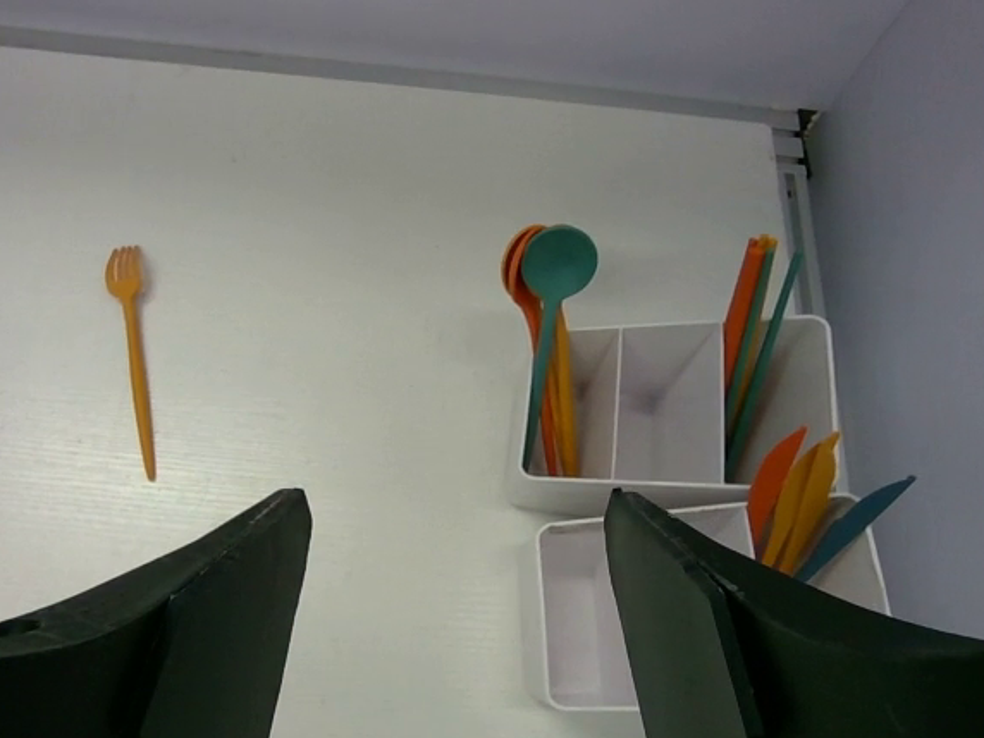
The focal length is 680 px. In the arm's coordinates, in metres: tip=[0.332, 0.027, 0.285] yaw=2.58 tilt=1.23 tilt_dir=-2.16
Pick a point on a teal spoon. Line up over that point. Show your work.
Teal spoon: pixel (559, 253)
Going straight down, the gripper lands at: (424, 612)
Error right in the picture ≈ 0.067 m
Error up in the picture ≈ 0.176 m
Picture right, in the arm's axes = (cos(yaw), sin(yaw)) = (cos(2.58), sin(2.58)) = (-0.846, 0.533)
Picture up, in the arm's axes = (-sin(yaw), cos(yaw)) = (-0.533, -0.846)
Move = error right × picture right + error up × picture up = 0.067 × (-0.846, 0.533) + 0.176 × (-0.533, -0.846) = (-0.150, -0.113) m
Target = tip + move = (0.332, 0.027) + (-0.150, -0.113) = (0.182, -0.086) m
Distance to move = √((-0.150)² + (-0.113)²) = 0.188 m
Lined up before moving (within 0.02 m)? 0.188 ≥ 0.02, so no
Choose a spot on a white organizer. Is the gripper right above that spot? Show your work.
White organizer: pixel (649, 382)
Going straight down, the gripper lands at: (424, 612)
Error right in the picture ≈ 0.144 m
Error up in the picture ≈ 0.144 m
Picture right, in the arm's axes = (cos(yaw), sin(yaw)) = (cos(2.58), sin(2.58)) = (-0.846, 0.533)
Picture up, in the arm's axes = (-sin(yaw), cos(yaw)) = (-0.533, -0.846)
Move = error right × picture right + error up × picture up = 0.144 × (-0.846, 0.533) + 0.144 × (-0.533, -0.846) = (-0.199, -0.045) m
Target = tip + move = (0.332, 0.027) + (-0.199, -0.045) = (0.133, -0.018) m
Distance to move = √((-0.199)² + (-0.045)²) = 0.204 m
Lined up (within 0.02 m)? 0.204 ≥ 0.02, so no
